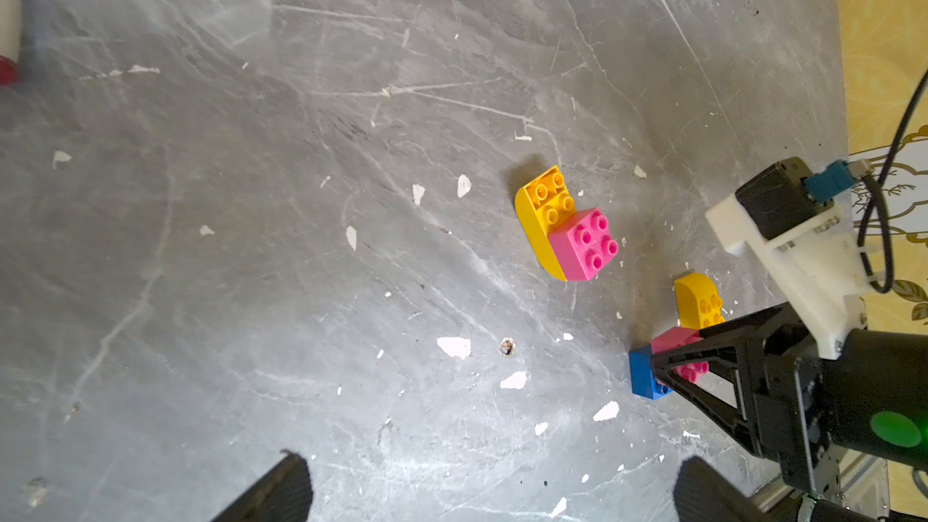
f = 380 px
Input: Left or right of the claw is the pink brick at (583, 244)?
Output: Right
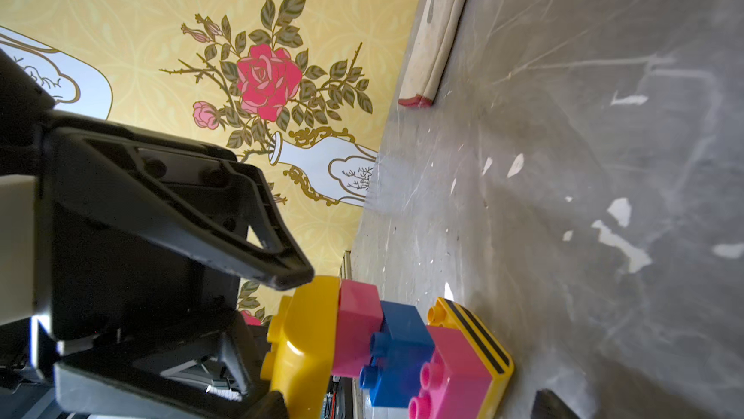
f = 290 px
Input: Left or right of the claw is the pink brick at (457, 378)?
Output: Right
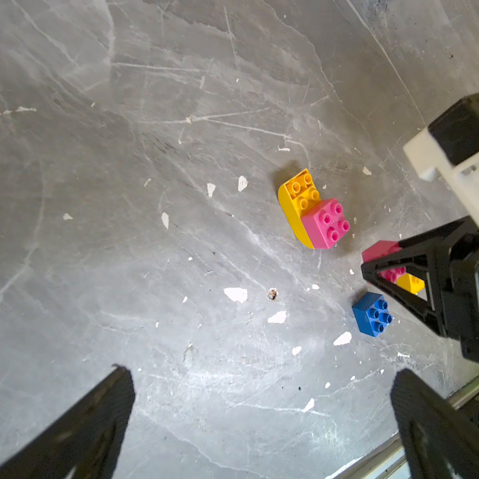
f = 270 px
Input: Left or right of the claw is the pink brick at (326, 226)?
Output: Right
